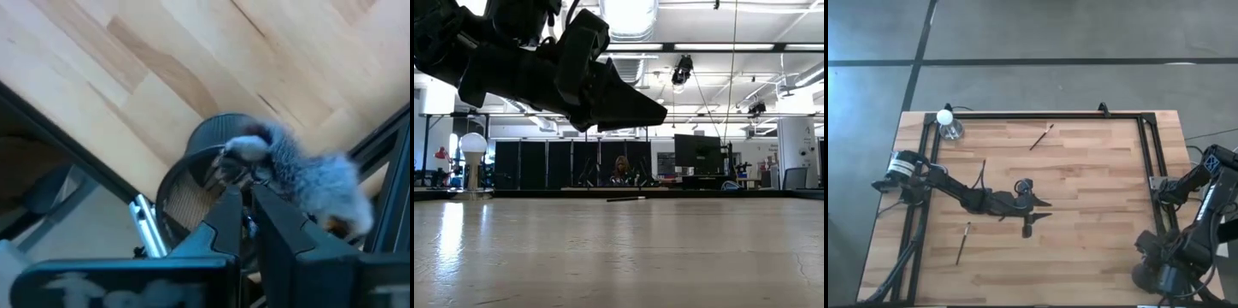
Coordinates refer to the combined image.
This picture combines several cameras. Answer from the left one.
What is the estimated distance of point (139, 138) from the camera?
257 mm

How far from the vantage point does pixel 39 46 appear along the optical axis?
23.6cm

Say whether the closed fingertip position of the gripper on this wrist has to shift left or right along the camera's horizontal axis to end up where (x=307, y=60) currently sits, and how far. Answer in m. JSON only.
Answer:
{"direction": "right", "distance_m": 0.064}

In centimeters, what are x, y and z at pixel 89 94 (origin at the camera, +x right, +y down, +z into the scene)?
(-9.9, -5.1, 24.7)

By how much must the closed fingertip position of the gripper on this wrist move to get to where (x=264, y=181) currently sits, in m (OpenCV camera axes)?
(0.010, -0.004, 0.024)

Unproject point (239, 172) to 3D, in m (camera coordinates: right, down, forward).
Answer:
(0.017, 0.009, 0.138)

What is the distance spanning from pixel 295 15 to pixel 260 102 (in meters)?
0.07

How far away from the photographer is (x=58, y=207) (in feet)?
2.33

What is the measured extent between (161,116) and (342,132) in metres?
0.16

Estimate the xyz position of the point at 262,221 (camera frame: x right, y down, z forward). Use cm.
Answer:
(1.7, 2.0, 8.3)

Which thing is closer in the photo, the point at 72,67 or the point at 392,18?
the point at 392,18

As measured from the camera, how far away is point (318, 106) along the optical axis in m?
0.23

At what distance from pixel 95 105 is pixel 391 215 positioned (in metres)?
0.24

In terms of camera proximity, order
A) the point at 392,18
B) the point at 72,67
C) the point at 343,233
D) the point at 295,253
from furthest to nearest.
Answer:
the point at 72,67, the point at 392,18, the point at 343,233, the point at 295,253

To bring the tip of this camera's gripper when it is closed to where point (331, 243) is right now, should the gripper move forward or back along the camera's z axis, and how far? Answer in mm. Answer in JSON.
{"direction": "back", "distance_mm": 46}

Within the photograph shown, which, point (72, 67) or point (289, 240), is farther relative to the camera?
point (72, 67)

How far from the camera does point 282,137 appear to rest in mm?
134

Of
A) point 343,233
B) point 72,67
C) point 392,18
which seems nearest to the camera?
point 343,233

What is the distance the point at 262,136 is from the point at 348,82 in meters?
0.13

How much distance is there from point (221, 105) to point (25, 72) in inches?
6.65

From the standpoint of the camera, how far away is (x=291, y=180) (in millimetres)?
126

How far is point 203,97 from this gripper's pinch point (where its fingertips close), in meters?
0.15

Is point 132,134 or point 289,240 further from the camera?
point 132,134

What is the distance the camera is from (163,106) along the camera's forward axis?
0.802 ft

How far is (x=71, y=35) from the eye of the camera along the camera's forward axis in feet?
0.76

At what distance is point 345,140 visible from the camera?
0.24 metres

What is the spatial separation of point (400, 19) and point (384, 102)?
0.07 m
